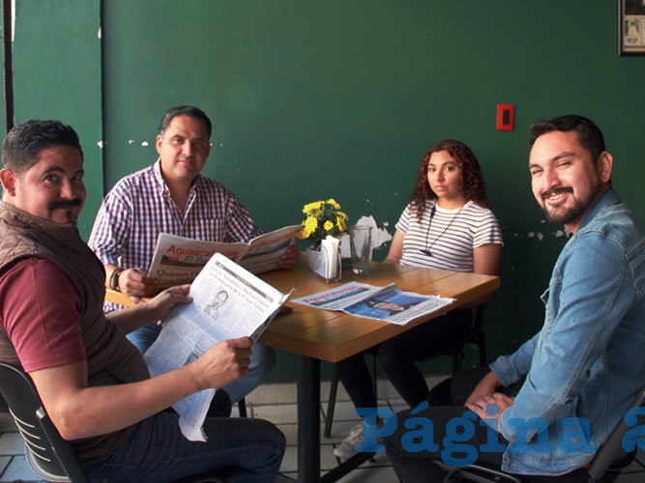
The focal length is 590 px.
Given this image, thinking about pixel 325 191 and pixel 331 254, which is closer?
pixel 331 254

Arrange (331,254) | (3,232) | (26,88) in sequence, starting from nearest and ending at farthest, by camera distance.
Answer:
(3,232), (331,254), (26,88)

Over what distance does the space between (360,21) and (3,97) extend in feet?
5.63

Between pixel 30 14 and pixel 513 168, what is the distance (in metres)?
2.47

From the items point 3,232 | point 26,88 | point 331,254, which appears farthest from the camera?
point 26,88

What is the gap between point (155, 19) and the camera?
109 inches

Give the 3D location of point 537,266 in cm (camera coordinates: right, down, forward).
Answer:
(118, 13, 322)

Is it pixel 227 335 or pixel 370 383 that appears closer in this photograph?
pixel 227 335

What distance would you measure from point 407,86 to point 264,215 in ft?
3.27

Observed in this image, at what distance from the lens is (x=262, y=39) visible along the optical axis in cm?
287

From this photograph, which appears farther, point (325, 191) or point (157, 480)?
point (325, 191)

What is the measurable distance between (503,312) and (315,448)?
1838mm

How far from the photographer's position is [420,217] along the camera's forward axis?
2875 mm

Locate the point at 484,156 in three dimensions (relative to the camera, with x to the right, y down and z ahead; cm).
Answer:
(86, -46, 313)

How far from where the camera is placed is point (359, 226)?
2.13 meters

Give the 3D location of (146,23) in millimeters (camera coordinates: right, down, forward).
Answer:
(-830, -1028, 2759)

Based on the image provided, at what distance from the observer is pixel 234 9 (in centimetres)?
283

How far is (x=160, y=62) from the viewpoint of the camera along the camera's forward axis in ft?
9.16

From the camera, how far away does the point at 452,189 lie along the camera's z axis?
2.78 metres

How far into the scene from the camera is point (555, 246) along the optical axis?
127 inches

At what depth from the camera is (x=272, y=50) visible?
2887 mm

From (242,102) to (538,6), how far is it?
1.63 m

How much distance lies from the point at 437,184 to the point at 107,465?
198 cm
